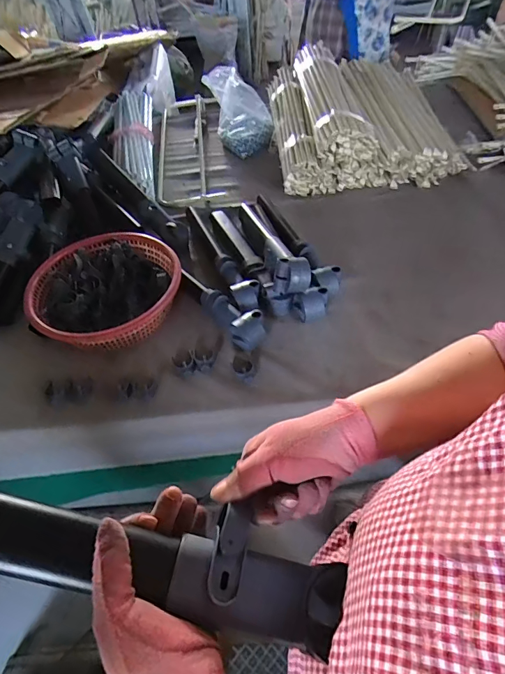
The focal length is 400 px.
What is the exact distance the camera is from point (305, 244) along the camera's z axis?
877 millimetres

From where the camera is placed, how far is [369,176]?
110.7 cm

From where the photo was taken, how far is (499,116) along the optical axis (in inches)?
45.93

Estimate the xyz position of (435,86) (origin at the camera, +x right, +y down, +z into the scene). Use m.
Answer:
(0.678, -0.926, 1.487)

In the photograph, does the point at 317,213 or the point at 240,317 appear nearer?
the point at 240,317

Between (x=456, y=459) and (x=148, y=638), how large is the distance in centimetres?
21.3

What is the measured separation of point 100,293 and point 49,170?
428 mm

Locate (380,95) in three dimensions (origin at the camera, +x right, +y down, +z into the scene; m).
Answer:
(0.426, -0.805, 1.338)

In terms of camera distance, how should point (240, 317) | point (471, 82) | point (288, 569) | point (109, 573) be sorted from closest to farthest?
1. point (109, 573)
2. point (288, 569)
3. point (240, 317)
4. point (471, 82)

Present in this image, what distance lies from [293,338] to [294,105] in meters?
0.88

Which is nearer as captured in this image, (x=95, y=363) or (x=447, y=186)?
(x=95, y=363)

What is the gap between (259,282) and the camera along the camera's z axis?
0.83m

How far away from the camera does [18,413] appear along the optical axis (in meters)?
0.72

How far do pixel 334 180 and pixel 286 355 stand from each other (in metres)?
0.59

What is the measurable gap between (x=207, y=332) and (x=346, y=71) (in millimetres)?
1191

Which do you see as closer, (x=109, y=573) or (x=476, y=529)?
(x=476, y=529)

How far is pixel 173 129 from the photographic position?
1.46m

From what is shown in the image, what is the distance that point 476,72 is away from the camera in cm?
148.9

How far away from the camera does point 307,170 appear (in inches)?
42.45

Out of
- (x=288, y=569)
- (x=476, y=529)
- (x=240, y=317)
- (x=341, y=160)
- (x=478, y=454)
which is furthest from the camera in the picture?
(x=341, y=160)

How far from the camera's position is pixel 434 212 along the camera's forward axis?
3.473ft

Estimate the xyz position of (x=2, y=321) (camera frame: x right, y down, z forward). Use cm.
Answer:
(-53.7, -3.4, 86.3)

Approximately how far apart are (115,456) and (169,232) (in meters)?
0.53
